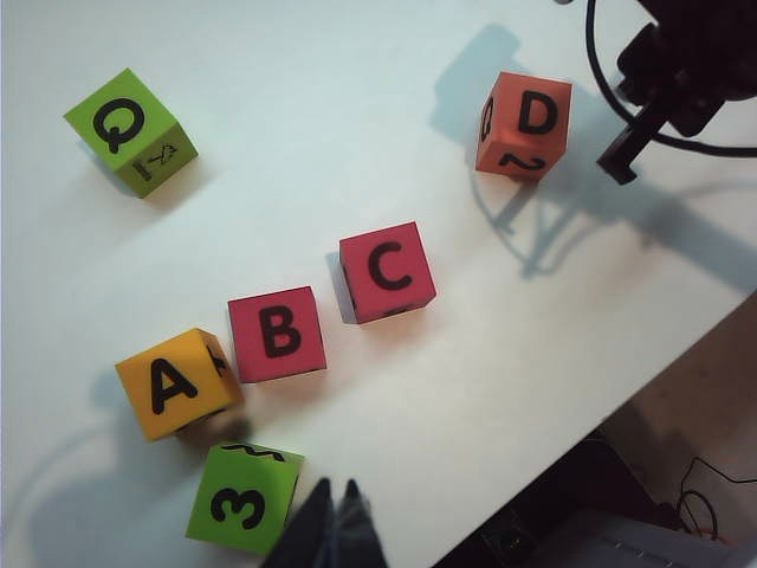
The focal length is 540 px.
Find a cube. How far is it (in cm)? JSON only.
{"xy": [387, 275], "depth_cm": 33.7}
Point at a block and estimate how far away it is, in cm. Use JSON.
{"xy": [122, 121], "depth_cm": 34.2}
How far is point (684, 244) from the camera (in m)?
0.41
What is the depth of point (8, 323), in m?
0.36
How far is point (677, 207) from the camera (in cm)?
41.5
